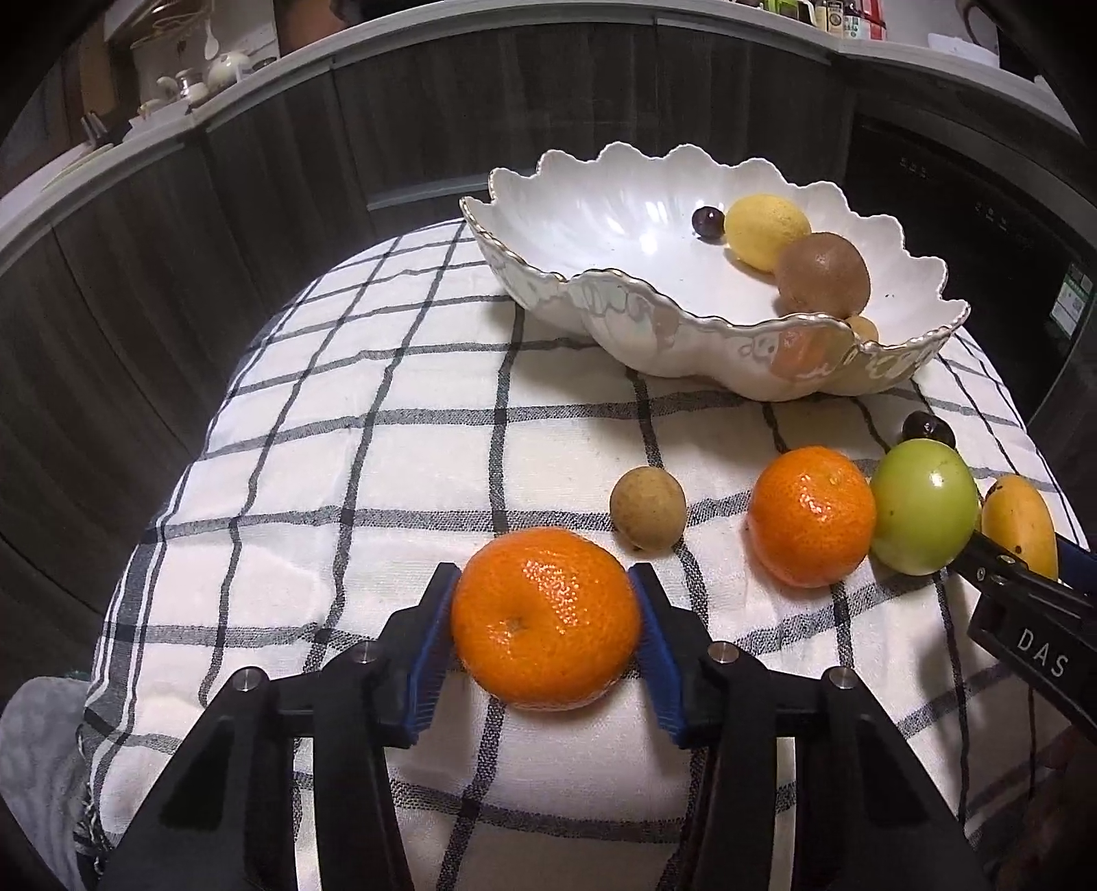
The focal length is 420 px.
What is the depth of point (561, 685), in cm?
8.5
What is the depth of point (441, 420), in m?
0.181
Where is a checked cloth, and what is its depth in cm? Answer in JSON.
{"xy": [402, 419], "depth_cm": 18.4}
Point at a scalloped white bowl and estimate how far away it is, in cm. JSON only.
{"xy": [592, 245], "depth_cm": 26.1}
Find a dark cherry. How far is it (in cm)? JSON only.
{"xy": [706, 218], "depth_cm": 25.4}
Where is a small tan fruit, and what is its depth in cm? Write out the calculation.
Pixel: (645, 499)
Edge pixels: (647, 467), (647, 550)
Size in the image = 550 - 467 = 83 px
Physical size ≈ 2.6 cm
Depth = focal length · physical size / size in the image = 420 · 2.6 / 83 = 13.2 cm
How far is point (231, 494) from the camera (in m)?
0.163
